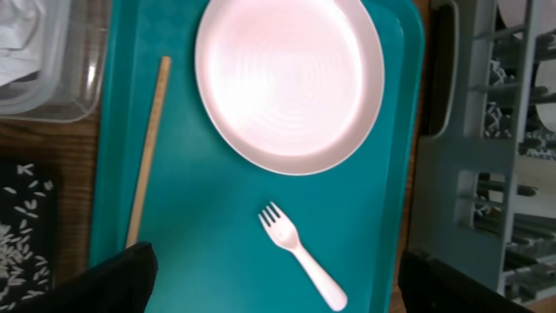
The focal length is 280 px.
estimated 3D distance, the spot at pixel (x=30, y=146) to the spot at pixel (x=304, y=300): 0.278 metres
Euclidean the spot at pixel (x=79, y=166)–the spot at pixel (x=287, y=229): 0.183 metres
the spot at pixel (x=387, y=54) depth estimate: 0.313 metres
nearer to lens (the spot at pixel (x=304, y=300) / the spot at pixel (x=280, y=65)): the spot at pixel (x=280, y=65)
